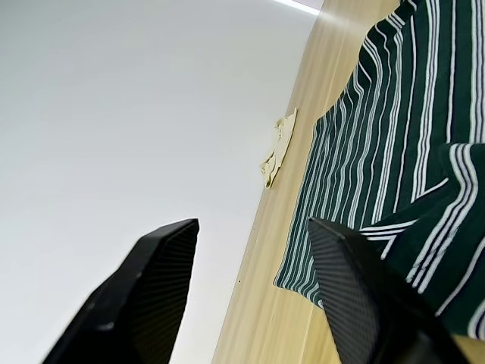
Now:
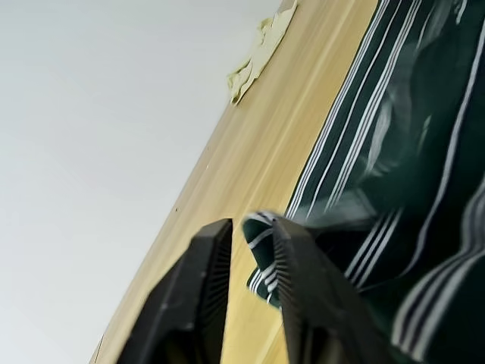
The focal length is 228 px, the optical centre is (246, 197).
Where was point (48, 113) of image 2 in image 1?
[138, 225]
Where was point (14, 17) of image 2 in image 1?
[113, 170]
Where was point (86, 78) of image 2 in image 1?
[160, 196]
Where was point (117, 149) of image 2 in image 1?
hidden
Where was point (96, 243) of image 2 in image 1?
hidden
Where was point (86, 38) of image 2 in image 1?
[158, 172]
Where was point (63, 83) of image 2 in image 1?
[146, 204]
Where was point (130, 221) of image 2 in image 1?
[199, 296]
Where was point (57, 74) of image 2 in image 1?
[142, 199]
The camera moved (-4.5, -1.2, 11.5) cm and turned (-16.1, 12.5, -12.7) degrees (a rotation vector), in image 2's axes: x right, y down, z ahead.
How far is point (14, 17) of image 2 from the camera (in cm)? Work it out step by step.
Same point in image 1: (113, 170)
Lens distortion: too large to triangulate
Depth ≈ 40.6 cm
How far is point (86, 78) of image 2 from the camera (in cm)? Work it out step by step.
Same point in image 1: (160, 196)
Lens distortion: small
Without the rotation = (160, 196) rotated by (16.1, -12.5, 12.7) degrees = (101, 97)
Parallax in y = 97 − 78 = 19 px
Pixels from centre = 97 − 197 = -100 px
Depth = (focal length × move down − pixels from centre × move ahead) / parallax = (228 × (-1.2) − (-100) × 11.5) / 19 = (-273.6 − (-1150)) / 19 = 876.4 / 19 = 46.1 cm
